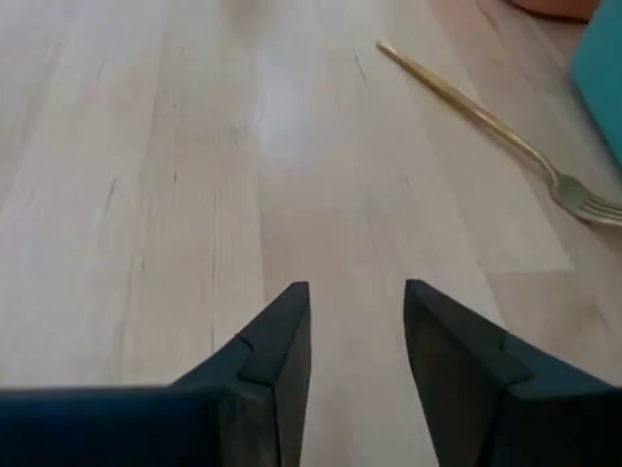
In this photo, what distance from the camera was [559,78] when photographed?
290 mm

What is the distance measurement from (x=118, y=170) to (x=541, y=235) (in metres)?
0.190

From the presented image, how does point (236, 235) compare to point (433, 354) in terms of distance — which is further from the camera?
point (236, 235)

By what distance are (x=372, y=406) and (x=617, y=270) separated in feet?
0.452

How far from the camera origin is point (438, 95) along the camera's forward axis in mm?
252

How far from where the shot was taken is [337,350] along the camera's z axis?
0.146 m

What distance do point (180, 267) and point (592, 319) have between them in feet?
0.552

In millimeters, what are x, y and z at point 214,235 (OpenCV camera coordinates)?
(-37, 1, 165)

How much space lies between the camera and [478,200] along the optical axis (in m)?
0.204

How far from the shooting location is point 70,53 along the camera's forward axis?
0.216m

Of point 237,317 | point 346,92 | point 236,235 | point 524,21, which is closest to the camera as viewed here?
point 237,317

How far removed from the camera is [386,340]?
152mm

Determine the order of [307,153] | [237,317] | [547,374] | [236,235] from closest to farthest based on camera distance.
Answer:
[547,374] < [237,317] < [236,235] < [307,153]

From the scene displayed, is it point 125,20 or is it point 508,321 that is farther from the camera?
point 125,20

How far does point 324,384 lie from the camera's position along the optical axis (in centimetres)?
13.9

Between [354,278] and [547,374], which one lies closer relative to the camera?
[547,374]

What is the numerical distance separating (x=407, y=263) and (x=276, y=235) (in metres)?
0.054

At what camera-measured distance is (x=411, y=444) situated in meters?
0.134

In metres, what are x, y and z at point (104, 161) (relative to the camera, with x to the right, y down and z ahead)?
(-0.086, -0.030, 0.177)

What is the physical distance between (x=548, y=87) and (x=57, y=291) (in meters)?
0.304

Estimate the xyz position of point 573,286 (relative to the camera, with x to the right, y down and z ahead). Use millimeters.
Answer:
(114, 23, 182)

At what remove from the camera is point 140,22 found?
0.244 metres
